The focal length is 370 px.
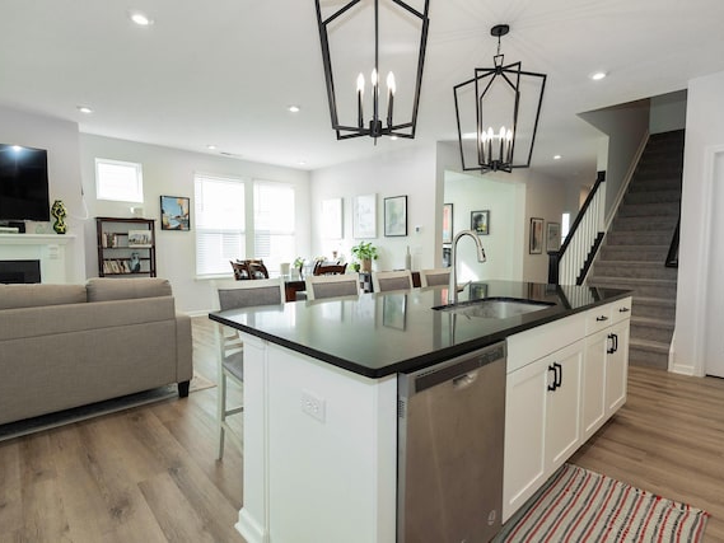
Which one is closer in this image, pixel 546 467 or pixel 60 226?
pixel 546 467

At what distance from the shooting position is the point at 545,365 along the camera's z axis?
171 centimetres

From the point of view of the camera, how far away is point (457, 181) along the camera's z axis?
27.5 feet

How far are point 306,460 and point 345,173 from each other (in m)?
6.46

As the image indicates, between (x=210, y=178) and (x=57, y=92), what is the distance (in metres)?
2.85

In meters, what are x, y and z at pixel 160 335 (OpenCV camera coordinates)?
(-1.57, 0.50, 2.86)

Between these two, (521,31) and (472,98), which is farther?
(472,98)

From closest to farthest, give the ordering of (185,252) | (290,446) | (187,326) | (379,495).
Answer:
1. (379,495)
2. (290,446)
3. (187,326)
4. (185,252)

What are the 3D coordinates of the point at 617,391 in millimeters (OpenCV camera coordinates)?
(1733, 812, 2581)

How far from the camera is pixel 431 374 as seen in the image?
3.63ft

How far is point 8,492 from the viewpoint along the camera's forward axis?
5.92ft

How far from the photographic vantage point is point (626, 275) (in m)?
4.91

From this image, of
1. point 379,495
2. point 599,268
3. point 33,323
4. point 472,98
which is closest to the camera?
point 379,495

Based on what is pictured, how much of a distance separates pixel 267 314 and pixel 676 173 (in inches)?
276

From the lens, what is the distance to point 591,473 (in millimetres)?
2070

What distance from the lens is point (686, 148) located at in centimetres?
365

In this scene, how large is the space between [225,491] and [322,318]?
107 centimetres

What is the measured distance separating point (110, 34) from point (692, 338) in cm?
563

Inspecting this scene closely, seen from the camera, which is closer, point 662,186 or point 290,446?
point 290,446

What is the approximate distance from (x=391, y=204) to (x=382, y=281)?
3551 mm

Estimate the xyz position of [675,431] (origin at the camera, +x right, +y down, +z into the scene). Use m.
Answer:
(2.07, 1.06, 2.52)

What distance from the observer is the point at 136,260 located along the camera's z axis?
5.70m

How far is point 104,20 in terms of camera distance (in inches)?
100
